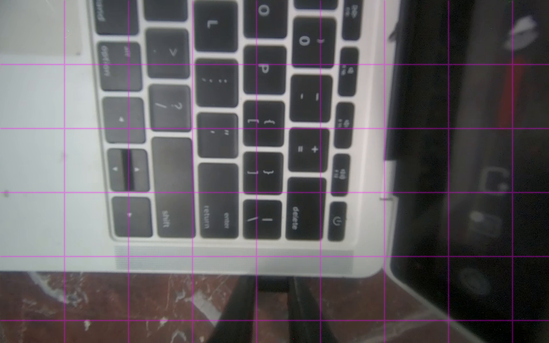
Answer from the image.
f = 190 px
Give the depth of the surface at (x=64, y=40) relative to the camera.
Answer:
2.9 in
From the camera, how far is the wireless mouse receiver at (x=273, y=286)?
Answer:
3.5 in
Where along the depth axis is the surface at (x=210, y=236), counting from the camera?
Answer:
3.3 in
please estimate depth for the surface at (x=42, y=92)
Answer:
3.0 in
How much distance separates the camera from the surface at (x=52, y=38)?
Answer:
2.9 in
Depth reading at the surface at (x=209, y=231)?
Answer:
3.3 in
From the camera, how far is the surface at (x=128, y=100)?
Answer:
3.0 in
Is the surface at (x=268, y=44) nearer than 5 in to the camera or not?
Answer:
yes
